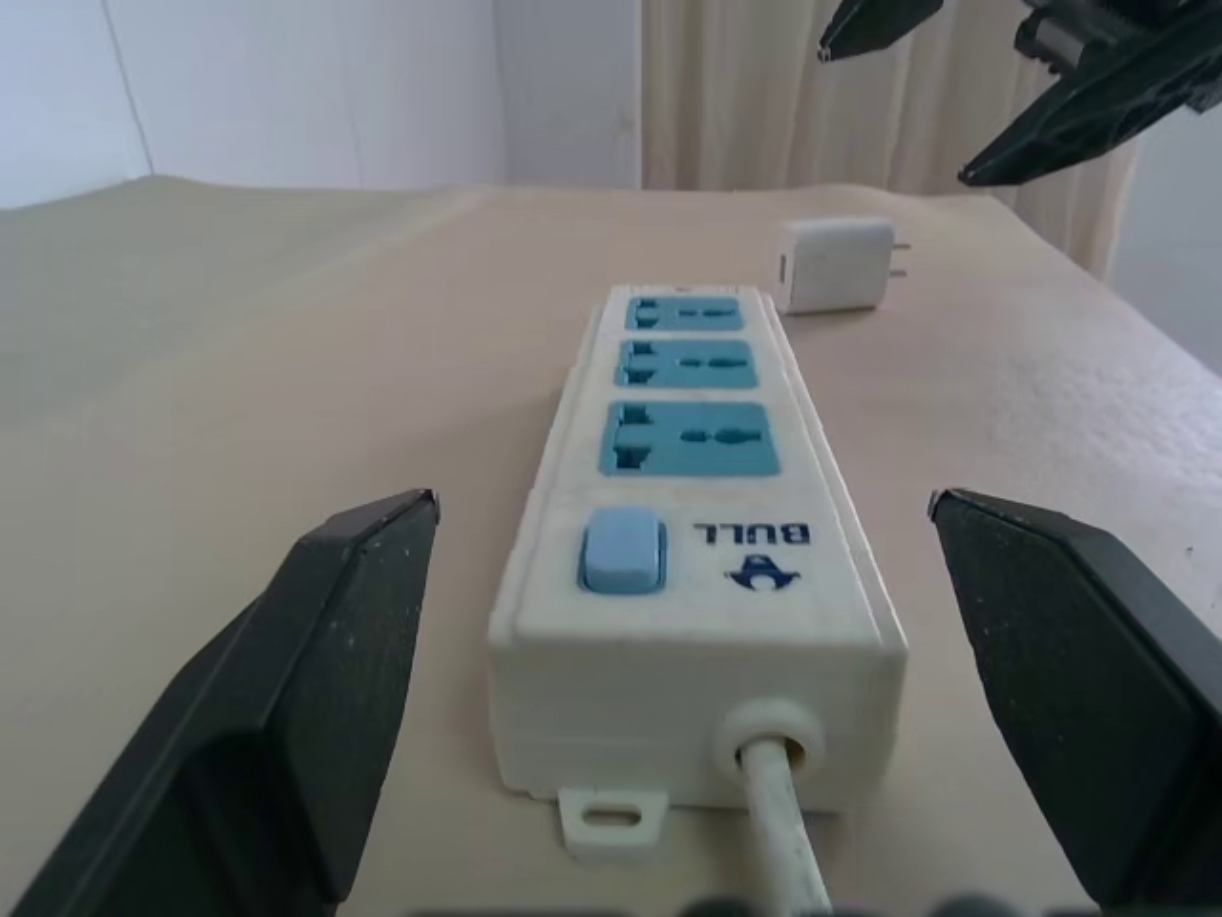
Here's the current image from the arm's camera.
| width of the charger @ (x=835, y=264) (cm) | 4.8 |
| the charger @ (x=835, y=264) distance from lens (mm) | 317 |
